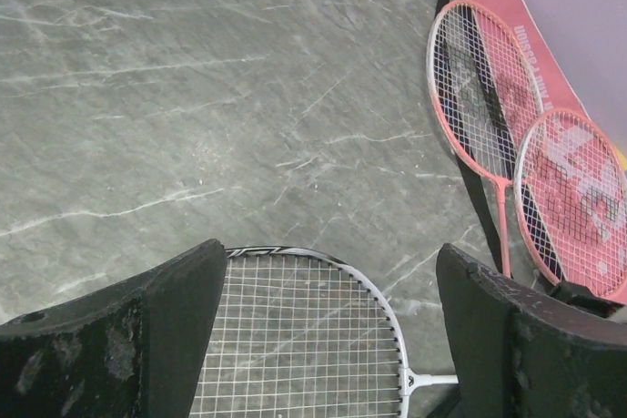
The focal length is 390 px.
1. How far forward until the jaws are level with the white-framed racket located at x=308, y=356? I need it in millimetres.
19
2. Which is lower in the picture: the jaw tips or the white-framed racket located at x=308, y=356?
the white-framed racket located at x=308, y=356
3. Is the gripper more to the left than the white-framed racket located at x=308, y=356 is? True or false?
false
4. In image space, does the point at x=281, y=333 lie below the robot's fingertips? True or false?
true
